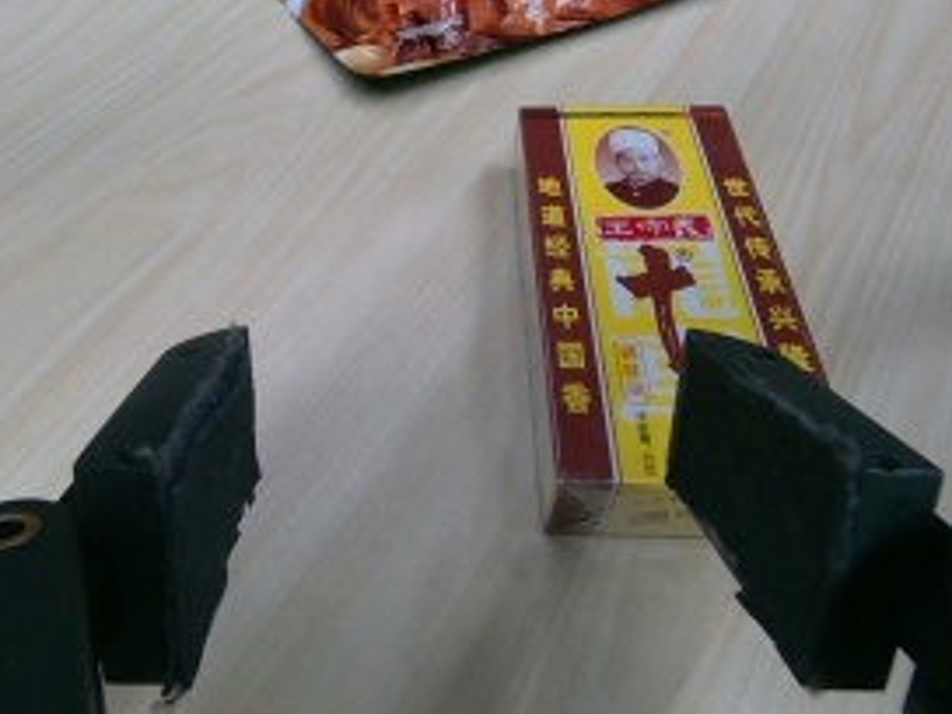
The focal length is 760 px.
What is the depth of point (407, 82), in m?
0.265
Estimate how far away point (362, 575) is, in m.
0.159
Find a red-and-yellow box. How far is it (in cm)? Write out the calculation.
Position in the image: (652, 264)
Edge pixels: (530, 327), (799, 308)
Size in the image = sqrt((799 - 530)**2 + (327 - 308)**2) = 270 px
Real size ~ 6.0 cm
Depth = focal length * real size / size in the image = 760 * 6.0 / 270 = 16.9 cm
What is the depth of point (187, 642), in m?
0.075
